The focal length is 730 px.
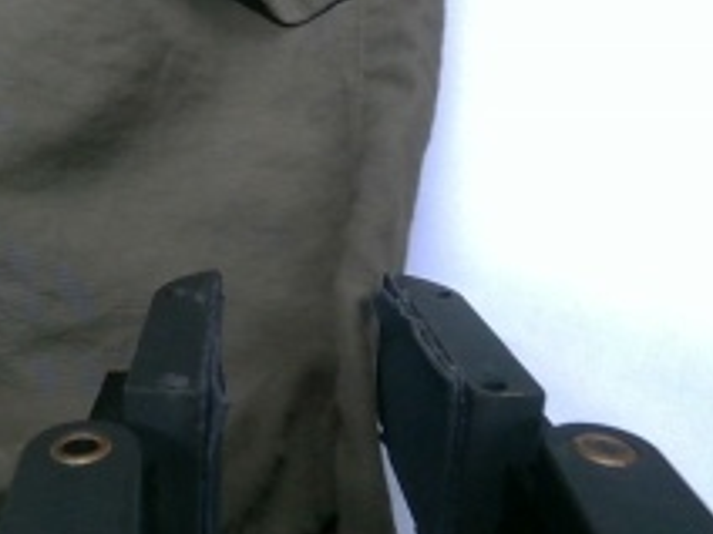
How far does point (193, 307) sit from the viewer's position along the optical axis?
9.1 centimetres

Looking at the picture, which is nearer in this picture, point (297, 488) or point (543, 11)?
point (297, 488)

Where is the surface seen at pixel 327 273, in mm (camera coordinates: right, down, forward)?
(-6, 1, 151)

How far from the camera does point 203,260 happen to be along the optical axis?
0.15m

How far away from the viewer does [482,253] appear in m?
0.16

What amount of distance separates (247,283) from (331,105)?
0.160ft

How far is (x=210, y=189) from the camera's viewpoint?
156mm

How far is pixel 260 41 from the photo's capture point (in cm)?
17.1

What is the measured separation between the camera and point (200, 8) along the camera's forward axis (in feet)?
0.55

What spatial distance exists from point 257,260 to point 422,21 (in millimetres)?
68

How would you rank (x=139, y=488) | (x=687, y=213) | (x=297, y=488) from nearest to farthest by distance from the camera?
(x=139, y=488), (x=297, y=488), (x=687, y=213)

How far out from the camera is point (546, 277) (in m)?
0.16

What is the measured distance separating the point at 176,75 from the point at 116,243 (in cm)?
4.3

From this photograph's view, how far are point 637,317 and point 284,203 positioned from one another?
79mm

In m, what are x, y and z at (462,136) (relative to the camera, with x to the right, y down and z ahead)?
(0.023, -0.030, 0.174)

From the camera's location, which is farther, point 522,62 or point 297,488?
point 522,62

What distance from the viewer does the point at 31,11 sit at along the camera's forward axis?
152 millimetres

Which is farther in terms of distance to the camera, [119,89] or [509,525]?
[119,89]

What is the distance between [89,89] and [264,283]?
5.7cm

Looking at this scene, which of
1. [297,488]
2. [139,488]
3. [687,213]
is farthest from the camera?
[687,213]

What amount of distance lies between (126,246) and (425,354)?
3.28 inches

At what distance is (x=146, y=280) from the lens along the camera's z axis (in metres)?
0.14

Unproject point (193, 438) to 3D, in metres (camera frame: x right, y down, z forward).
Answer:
(-0.017, 0.018, 0.074)
